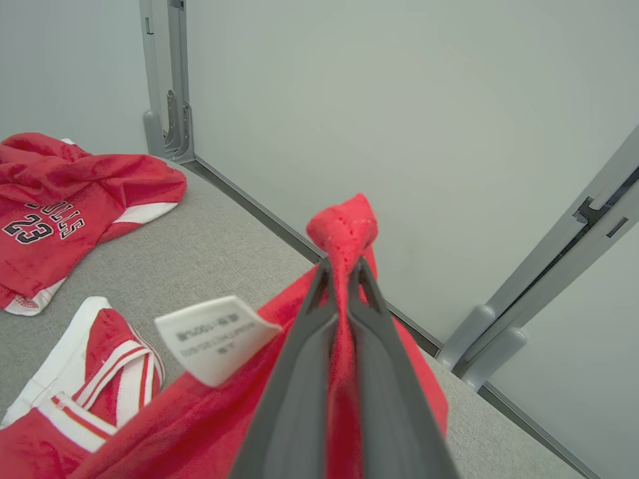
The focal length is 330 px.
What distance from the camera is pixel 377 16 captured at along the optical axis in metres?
0.523

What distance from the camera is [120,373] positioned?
26.8 centimetres

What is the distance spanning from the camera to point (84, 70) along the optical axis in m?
0.725

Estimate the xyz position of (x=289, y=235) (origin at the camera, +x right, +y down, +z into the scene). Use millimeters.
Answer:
(-77, -9, 858)

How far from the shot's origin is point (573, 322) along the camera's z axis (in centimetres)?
51.6

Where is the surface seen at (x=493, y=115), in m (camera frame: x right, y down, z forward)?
(0.261, -0.186, 0.478)

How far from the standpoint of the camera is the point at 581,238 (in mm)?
471

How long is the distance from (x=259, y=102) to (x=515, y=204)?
0.573 m

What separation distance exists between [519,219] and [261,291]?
41.9 centimetres

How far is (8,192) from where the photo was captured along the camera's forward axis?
0.330 metres

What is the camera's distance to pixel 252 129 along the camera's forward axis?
800mm

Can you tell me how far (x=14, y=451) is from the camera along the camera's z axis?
0.198 metres

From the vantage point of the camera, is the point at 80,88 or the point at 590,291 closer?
the point at 590,291

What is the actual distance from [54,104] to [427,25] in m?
0.786

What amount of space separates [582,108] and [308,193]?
0.524 metres

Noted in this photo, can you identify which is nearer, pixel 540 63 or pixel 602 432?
pixel 540 63

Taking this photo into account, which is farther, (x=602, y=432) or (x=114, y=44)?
(x=114, y=44)
